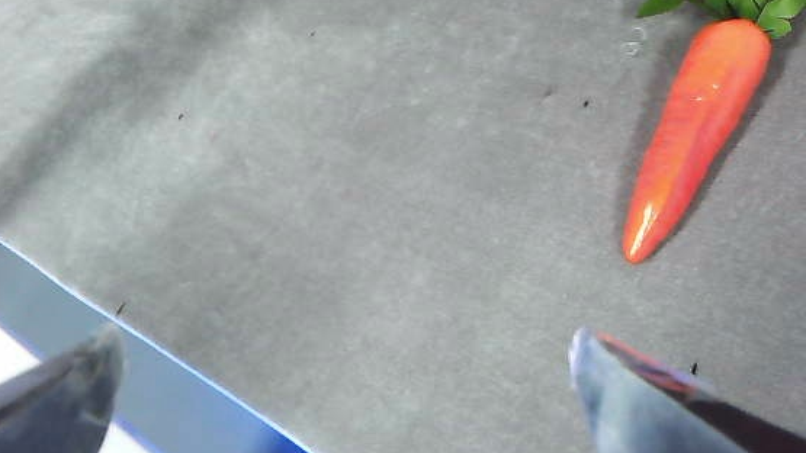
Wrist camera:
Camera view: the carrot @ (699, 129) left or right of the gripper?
Right
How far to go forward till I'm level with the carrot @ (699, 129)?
0.211m
